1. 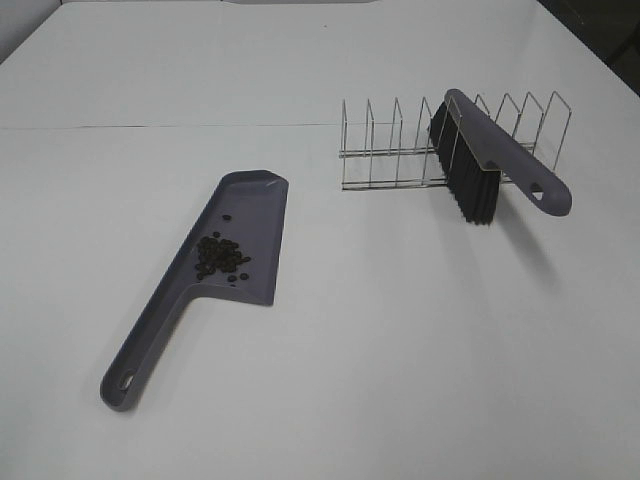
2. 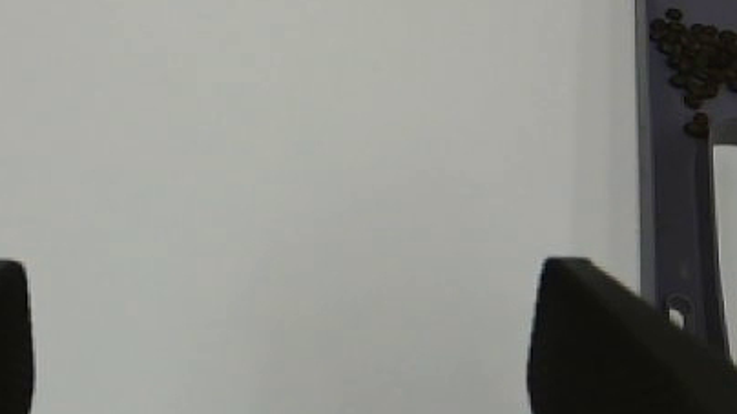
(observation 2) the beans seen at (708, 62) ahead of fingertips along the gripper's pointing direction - 36.2cm.
